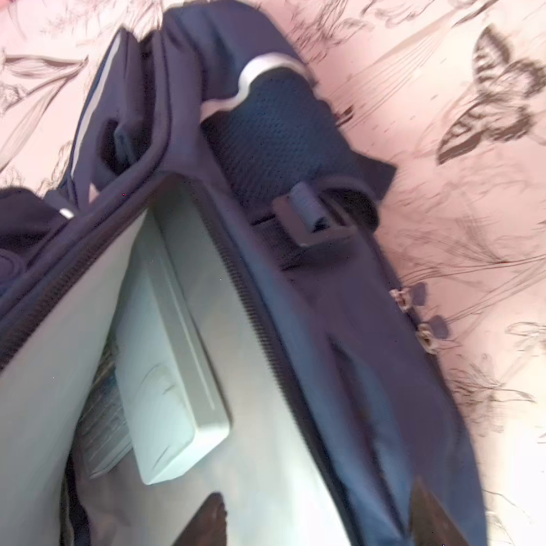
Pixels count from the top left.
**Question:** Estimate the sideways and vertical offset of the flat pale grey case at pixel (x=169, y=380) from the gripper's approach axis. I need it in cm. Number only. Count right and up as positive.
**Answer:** -7.9, -4.3

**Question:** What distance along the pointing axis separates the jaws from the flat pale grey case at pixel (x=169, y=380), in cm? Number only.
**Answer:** 10.6

